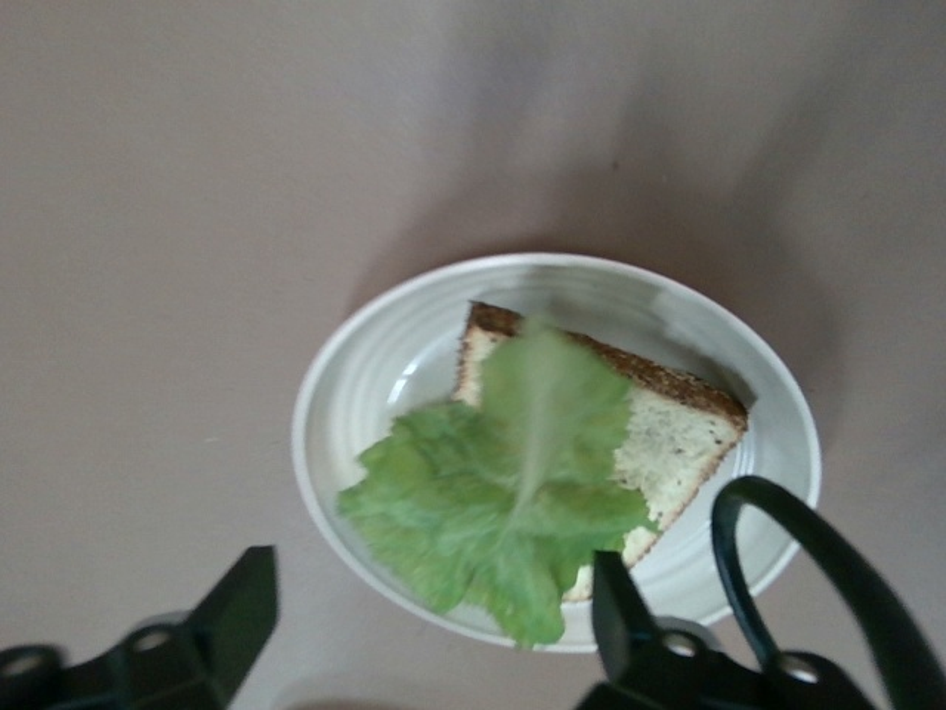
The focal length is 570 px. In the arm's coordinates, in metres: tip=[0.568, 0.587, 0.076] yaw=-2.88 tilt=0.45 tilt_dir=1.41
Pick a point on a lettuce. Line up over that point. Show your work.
Lettuce: at (484, 503)
Spot straight below the gripper: (464, 477)
Error right in the image ≈ 0.007 m
Error up in the image ≈ -0.004 m
Image right, in the arm's axes = (cos(yaw), sin(yaw)) = (cos(-2.88), sin(-2.88)) = (-0.966, -0.259)
Image up, in the arm's axes = (-sin(yaw), cos(yaw)) = (0.259, -0.966)
Move = error right · image right + error up · image up = 0.007 · (-0.966, -0.259) + (-0.004) · (0.259, -0.966) = (-0.008, 0.002) m
Goal = tip + move = (0.568, 0.587) + (-0.008, 0.002) = (0.560, 0.589) m
Length of the move = √((-0.008)² + 0.002²) = 0.008 m
Lined up to begin with (within 0.02 m)? 0.008 < 0.02, so yes
